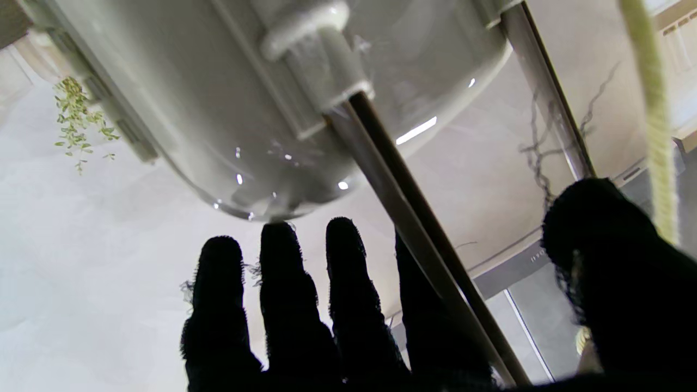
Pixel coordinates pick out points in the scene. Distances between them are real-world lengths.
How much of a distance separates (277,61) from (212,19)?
0.069 feet

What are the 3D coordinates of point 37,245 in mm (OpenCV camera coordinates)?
(-401, 57, 379)

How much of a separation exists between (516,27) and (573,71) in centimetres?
38.2

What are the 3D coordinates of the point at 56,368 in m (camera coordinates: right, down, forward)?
(-0.408, 0.236, 0.409)

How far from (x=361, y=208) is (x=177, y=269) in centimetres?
26.1

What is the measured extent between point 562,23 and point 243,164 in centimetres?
49.6

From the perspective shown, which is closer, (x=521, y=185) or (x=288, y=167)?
(x=288, y=167)

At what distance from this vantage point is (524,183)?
0.430 m

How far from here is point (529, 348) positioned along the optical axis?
48.4 centimetres

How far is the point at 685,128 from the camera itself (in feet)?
1.459

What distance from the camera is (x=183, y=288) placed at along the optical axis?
0.401m

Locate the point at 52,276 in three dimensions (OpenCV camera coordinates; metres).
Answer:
(-0.389, 0.100, 0.387)

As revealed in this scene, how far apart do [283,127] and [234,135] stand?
0.014m

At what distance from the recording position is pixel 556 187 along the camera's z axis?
434mm

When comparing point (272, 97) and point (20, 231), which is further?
point (20, 231)

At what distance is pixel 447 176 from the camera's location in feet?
1.364

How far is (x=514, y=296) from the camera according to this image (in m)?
0.463

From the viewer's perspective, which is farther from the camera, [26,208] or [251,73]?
[26,208]

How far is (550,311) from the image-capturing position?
47.1 cm

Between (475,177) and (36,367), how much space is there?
0.672 meters

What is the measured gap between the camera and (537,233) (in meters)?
0.446
